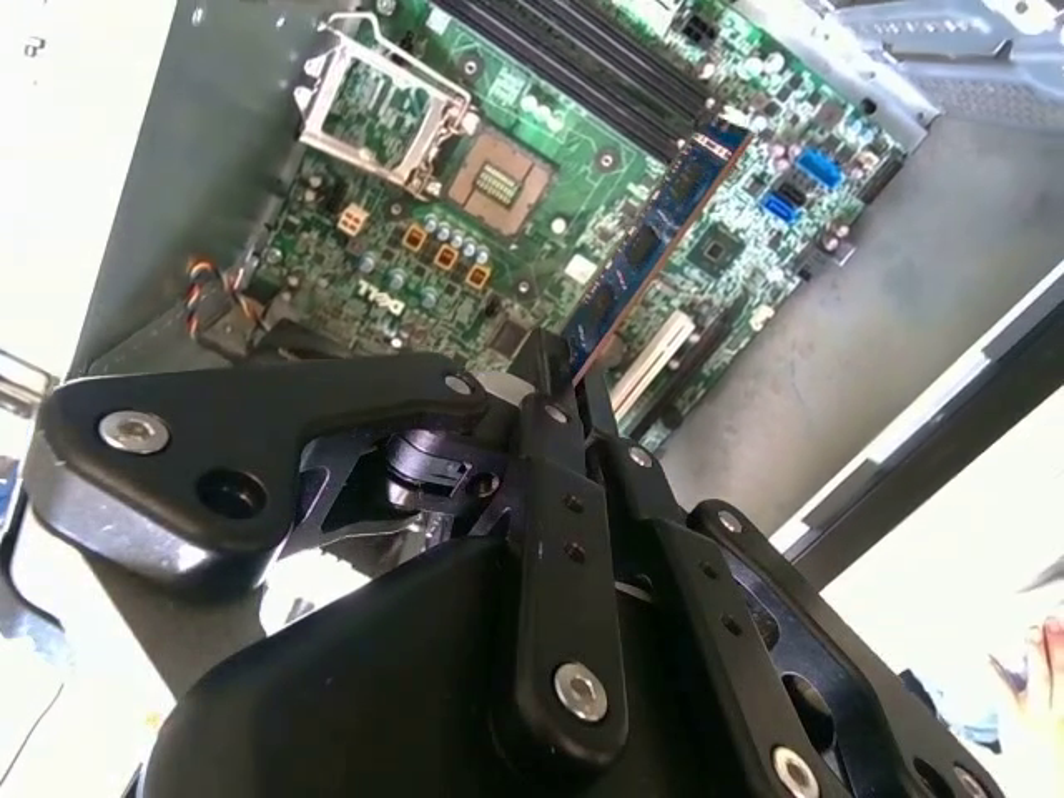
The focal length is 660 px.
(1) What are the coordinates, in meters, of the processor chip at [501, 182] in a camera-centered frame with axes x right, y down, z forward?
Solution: (-0.014, -0.105, 0.319)
